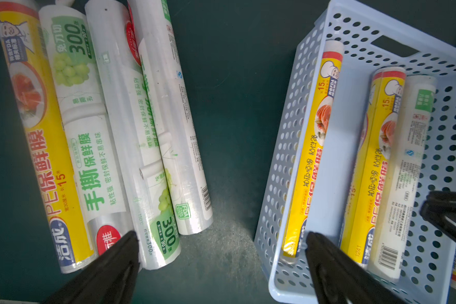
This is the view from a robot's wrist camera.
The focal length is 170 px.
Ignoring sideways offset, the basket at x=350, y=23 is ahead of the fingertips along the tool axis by 0.20 meters.
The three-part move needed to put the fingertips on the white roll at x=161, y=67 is 0.08 meters left, 0.07 meters up and 0.16 meters forward.
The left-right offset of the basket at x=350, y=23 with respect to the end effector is 0.16 meters right.
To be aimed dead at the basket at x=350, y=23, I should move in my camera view up.
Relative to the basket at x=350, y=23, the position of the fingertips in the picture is lower.
